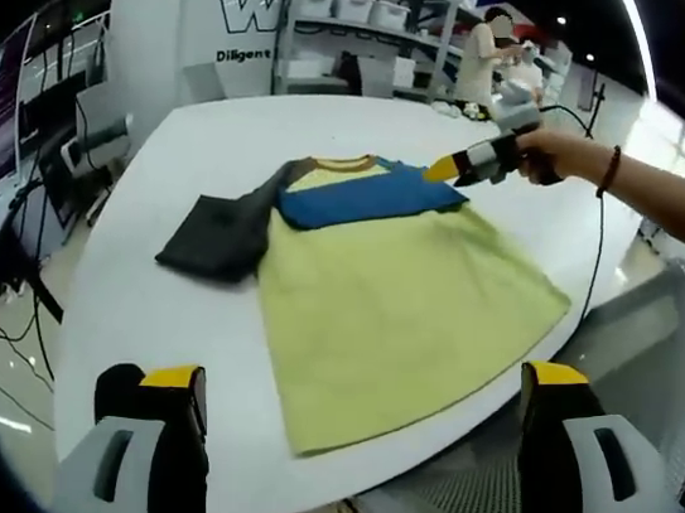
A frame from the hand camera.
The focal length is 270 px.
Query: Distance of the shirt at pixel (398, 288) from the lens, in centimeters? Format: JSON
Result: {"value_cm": 27.1}
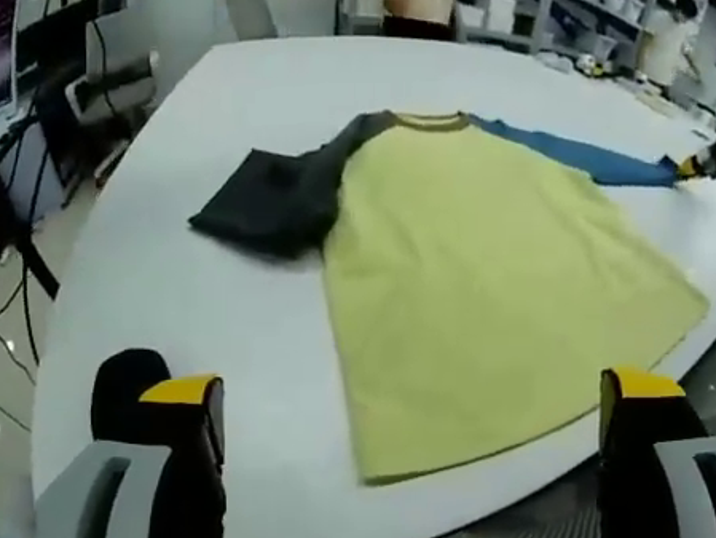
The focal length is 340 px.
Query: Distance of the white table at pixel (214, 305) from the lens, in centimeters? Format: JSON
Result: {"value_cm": 23.4}
